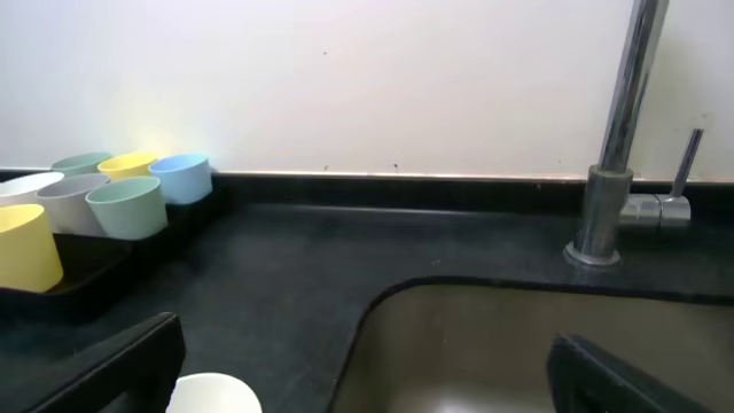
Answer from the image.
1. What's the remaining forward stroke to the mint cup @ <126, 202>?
28.4 cm
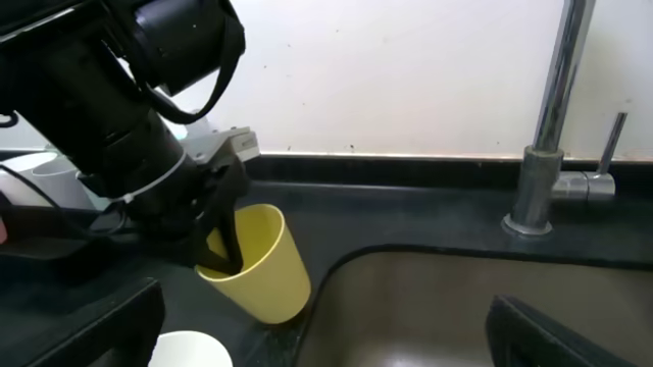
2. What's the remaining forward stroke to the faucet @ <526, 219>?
24.4 cm
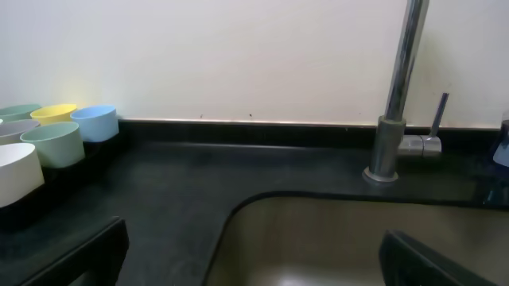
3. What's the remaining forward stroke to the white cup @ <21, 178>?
19.5 cm
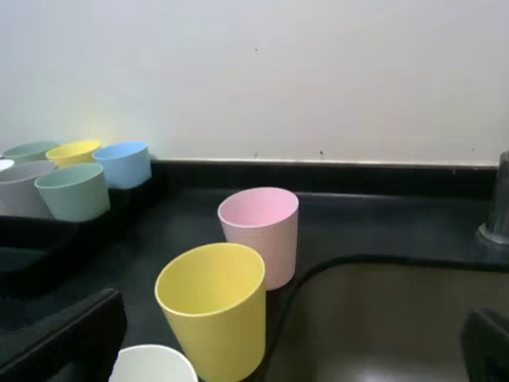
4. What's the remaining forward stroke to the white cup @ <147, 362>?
9.8 cm
